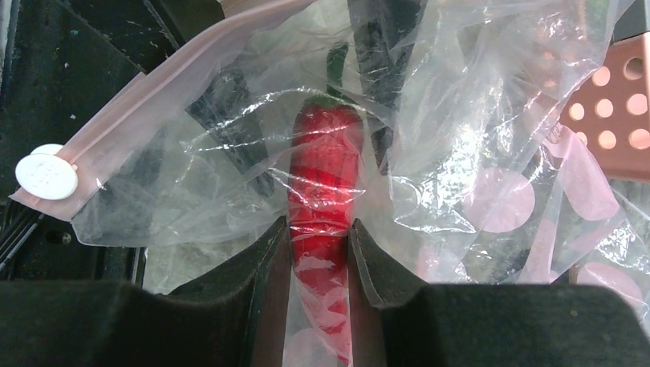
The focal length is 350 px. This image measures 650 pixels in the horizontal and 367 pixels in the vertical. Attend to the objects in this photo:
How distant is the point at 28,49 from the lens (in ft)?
0.534

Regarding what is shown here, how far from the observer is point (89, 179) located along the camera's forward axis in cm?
11.3

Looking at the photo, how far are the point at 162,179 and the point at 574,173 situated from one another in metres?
0.184

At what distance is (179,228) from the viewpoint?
0.180 m

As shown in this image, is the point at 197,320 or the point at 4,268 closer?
the point at 197,320

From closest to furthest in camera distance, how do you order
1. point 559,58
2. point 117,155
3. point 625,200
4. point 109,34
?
point 109,34, point 117,155, point 559,58, point 625,200

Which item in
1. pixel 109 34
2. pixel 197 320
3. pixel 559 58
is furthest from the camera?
pixel 559 58

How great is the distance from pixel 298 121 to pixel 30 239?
0.143 m

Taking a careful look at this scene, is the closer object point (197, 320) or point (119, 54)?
point (197, 320)

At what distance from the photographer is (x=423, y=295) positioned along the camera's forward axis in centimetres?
3.5

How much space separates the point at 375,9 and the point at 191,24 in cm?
4.6

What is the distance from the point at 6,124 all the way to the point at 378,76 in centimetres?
17.4

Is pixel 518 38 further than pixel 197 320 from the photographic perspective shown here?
Yes

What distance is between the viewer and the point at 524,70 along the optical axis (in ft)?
0.505

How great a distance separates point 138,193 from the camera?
17.1 cm

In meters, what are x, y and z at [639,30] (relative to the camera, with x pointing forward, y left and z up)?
(0.125, -0.117, 0.057)

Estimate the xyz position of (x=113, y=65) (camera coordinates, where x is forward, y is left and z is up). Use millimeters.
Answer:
(170, 103, 57)

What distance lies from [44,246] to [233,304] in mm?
156

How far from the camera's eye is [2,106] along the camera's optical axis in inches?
6.39

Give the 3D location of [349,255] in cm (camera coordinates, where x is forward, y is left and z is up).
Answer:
(11.5, -0.8, -2.4)

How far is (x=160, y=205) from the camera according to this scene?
6.94 inches

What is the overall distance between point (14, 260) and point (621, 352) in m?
0.217

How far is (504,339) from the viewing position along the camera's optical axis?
0.098ft
